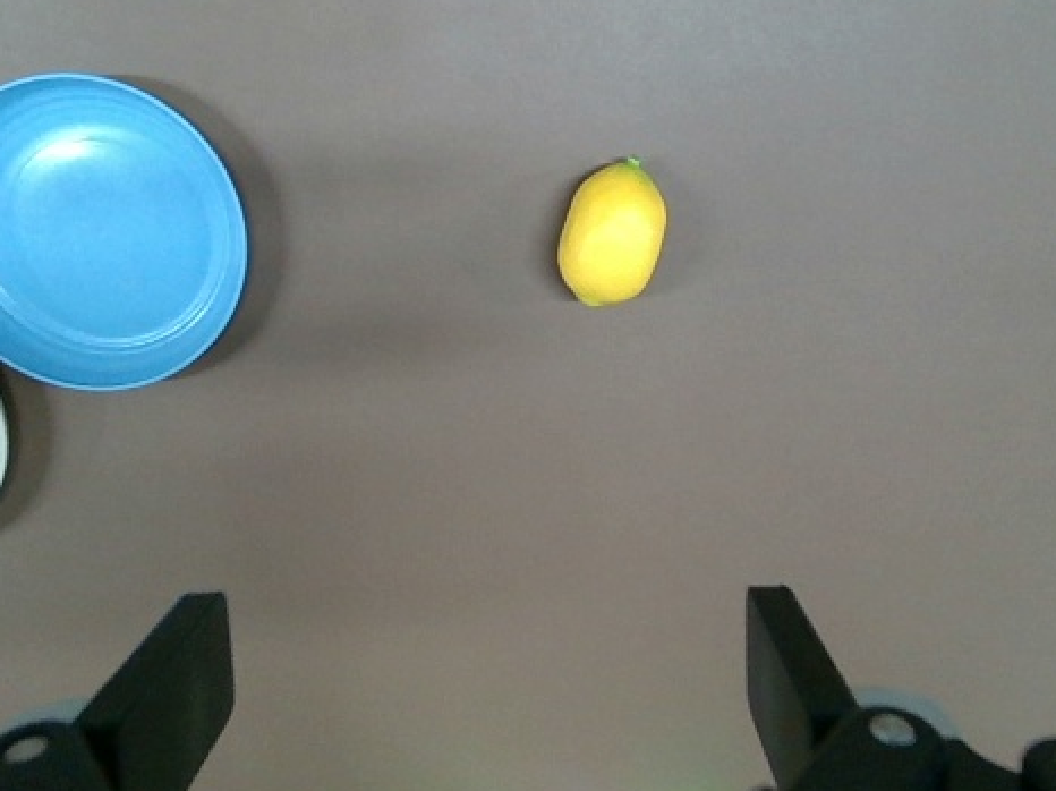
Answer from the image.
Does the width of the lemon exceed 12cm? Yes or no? No.
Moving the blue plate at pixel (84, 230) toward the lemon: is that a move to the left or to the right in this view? Right.
